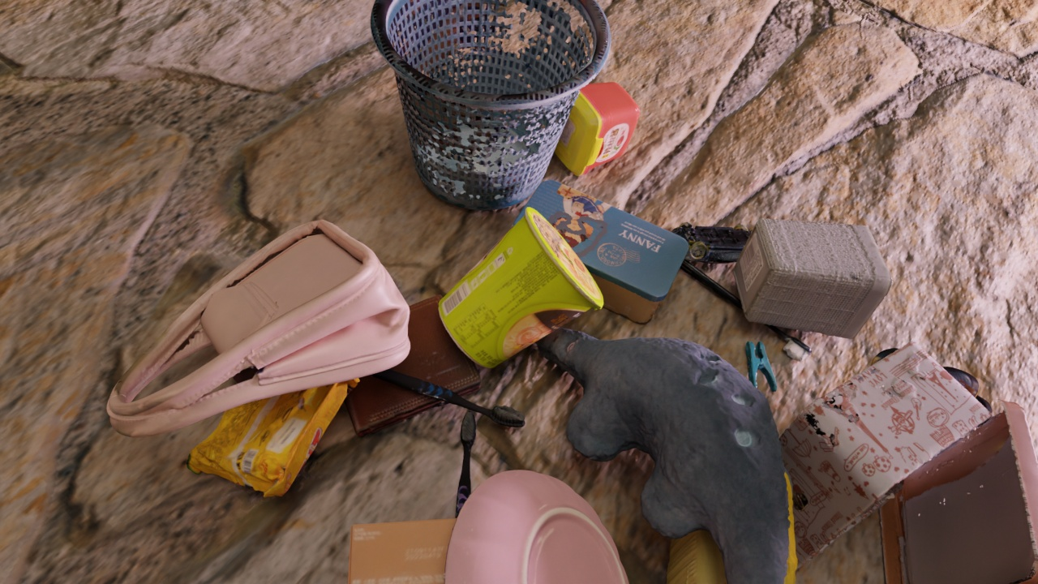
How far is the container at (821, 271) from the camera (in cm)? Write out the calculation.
Edge pixels: (735, 278), (890, 278)
Real size ≈ 15.5 cm
Size in pixels = 890 − 735 = 155 px
Focal length ≈ 740 px
Distance = focal length × real size / size in pixels = 740 × 15.5 / 155 = 74.0 cm
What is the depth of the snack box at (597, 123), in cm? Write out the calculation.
Edge pixels: (618, 83), (577, 176)
Real size ≈ 11.6 cm
Size in pixels = √((618 − 577)² + (176 − 83)²) = 102 px
Distance = focal length × real size / size in pixels = 740 × 11.6 / 102 = 84.2 cm
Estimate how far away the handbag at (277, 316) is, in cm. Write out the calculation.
Edge pixels: (107, 399), (409, 314)
Real size ≈ 25.5 cm
Size in pixels = √((409 − 107)² + (399 − 314)²) = 314 px
Distance = focal length × real size / size in pixels = 740 × 25.5 / 314 = 60.1 cm
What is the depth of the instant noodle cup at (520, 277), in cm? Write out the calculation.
Edge pixels: (454, 342), (574, 251)
Real size ≈ 13.8 cm
Size in pixels = √((574 − 454)² + (342 − 251)²) = 151 px
Distance = focal length × real size / size in pixels = 740 × 13.8 / 151 = 67.6 cm
